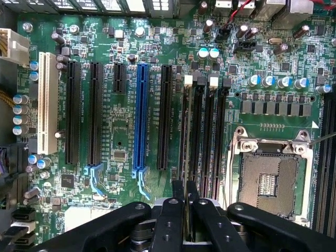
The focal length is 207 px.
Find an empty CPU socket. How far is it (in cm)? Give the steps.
Pixel: (271, 181)
Opposite edges: (229, 169), (311, 178)
Apparent span = sqrt((311 - 229)**2 + (178 - 169)**2) = 82 px
Actual span ~ 7.5 cm
Distance = focal length * actual span / apparent span = 207 * 7.5 / 82 = 18.9 cm
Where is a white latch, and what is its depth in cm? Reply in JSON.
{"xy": [188, 79], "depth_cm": 16.4}
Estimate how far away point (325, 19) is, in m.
0.178
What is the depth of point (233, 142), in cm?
18.3
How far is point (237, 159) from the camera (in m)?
0.184
